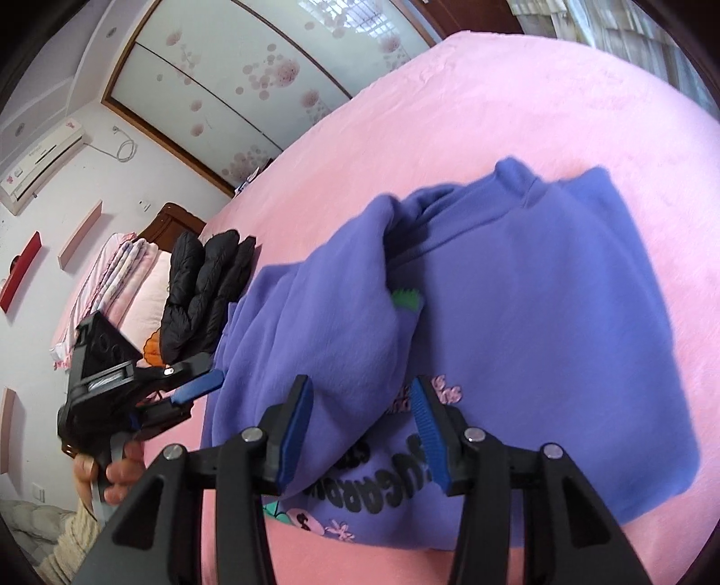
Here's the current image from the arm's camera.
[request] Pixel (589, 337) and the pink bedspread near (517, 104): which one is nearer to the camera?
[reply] The nearer one is pixel (589, 337).
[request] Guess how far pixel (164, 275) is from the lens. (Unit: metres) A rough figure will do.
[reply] Roughly 0.85 metres.
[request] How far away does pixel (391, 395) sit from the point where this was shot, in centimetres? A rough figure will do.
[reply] Depth: 14 centimetres.
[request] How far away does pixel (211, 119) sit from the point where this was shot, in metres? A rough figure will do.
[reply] Close to 1.45 metres.
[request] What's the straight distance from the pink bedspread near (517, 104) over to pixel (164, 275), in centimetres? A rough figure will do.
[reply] Approximately 114 centimetres.
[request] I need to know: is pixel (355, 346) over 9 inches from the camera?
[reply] No.
